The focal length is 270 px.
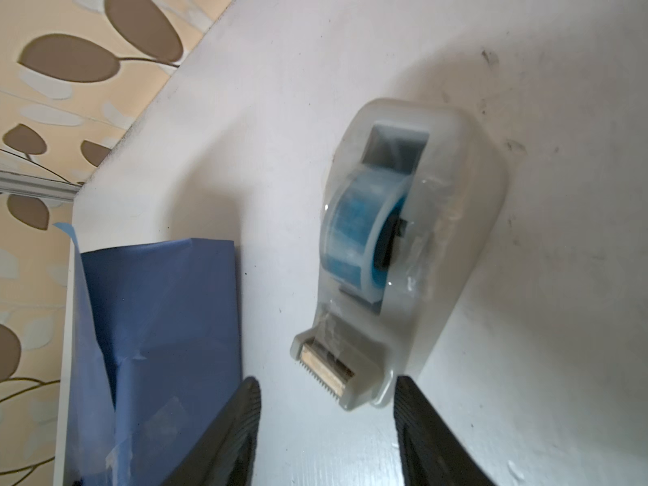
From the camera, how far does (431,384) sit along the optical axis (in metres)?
0.125

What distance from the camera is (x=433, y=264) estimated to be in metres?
0.089

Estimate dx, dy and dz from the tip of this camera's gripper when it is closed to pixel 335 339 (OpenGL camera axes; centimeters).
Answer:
(0.5, 0.8, -2.8)

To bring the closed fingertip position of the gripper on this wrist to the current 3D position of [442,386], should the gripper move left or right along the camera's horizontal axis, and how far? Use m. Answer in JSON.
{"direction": "right", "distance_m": 0.053}

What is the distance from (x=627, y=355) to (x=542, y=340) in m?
0.022

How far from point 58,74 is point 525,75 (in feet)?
1.742

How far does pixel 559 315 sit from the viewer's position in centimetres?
10.0

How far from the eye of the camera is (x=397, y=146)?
96 millimetres

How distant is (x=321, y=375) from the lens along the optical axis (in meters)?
0.113

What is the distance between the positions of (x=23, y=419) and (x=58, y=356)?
0.111m

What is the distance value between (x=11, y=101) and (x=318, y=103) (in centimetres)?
51.4

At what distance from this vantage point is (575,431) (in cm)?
9.5

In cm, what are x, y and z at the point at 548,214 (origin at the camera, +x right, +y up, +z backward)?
(8.6, 1.0, -10.3)

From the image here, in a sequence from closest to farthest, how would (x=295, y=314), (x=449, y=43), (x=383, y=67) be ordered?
(x=449, y=43)
(x=383, y=67)
(x=295, y=314)

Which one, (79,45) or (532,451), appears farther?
(79,45)

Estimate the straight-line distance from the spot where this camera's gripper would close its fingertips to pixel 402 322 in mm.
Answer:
37

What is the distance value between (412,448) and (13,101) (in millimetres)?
630

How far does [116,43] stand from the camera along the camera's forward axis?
1.094 ft

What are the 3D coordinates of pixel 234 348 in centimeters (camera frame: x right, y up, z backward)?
(-6.6, -7.3, -20.2)

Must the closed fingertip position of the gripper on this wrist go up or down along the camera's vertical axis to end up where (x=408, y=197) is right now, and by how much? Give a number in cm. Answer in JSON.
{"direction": "up", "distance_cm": 6.2}

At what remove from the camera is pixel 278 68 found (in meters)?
0.213

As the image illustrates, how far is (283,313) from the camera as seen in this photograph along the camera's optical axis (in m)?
0.186

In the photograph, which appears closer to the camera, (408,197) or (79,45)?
(408,197)

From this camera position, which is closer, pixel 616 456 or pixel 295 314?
pixel 616 456

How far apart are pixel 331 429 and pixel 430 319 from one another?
0.095 m

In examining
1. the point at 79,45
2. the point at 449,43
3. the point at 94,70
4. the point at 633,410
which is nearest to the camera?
the point at 633,410

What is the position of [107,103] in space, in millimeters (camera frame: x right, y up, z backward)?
(-337, 204, -423)
